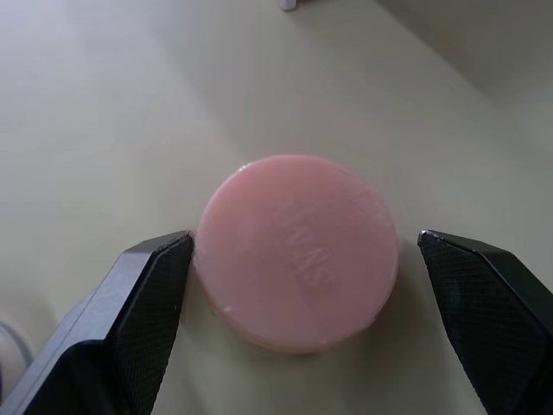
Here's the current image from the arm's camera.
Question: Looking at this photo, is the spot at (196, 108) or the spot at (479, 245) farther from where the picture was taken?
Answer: spot at (196, 108)

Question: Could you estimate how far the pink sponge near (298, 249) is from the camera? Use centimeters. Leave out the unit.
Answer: 8.7

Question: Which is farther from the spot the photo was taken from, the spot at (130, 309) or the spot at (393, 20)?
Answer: spot at (393, 20)

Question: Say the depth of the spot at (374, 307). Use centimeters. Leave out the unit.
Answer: 8.3

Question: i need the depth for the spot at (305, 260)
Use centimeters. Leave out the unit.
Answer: 8.6

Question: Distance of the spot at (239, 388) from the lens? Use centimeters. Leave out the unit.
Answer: 8.4

